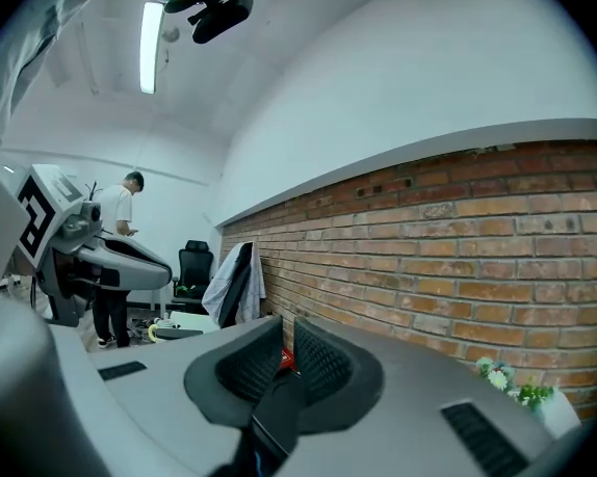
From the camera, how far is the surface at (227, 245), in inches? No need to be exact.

86 in

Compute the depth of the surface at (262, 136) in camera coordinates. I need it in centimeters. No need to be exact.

131 cm

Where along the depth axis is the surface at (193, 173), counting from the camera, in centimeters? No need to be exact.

238 cm

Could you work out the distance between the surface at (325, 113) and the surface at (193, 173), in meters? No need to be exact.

2.70 m

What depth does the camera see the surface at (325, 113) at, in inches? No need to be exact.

27 in

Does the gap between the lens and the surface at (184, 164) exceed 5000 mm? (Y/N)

N

